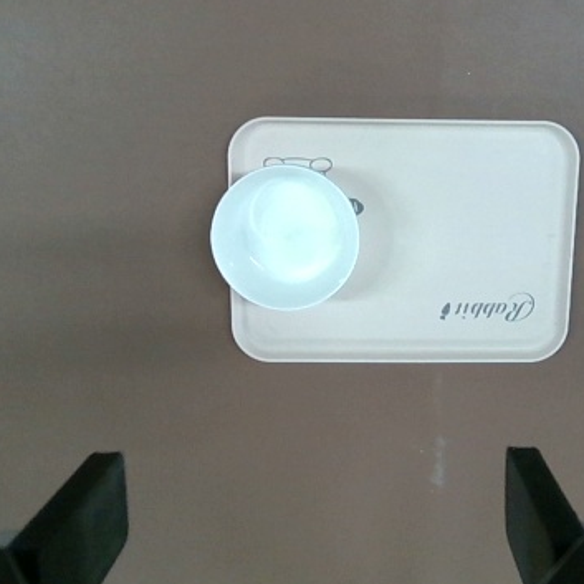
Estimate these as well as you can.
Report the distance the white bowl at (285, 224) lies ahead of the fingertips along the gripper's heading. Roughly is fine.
389 mm
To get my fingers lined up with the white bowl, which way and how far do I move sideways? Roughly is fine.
left by 53 mm
